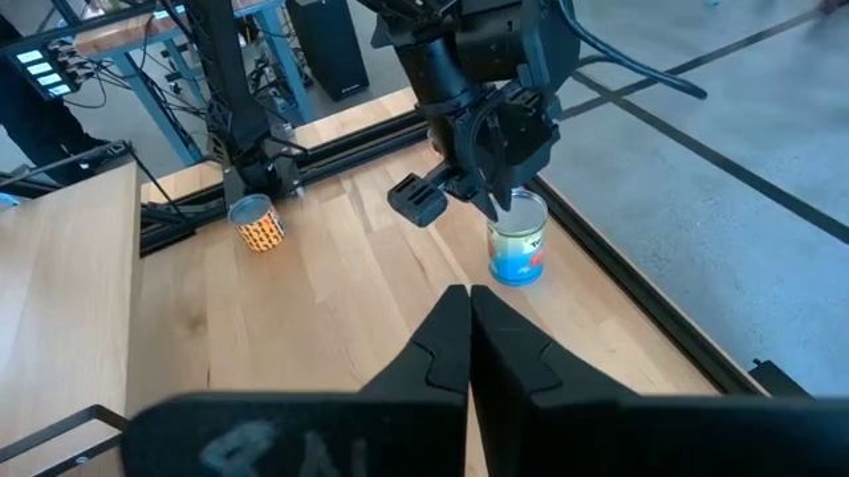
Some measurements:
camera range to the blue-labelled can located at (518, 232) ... 46 centimetres
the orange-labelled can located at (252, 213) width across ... 6 centimetres
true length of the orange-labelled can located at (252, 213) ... 8 centimetres
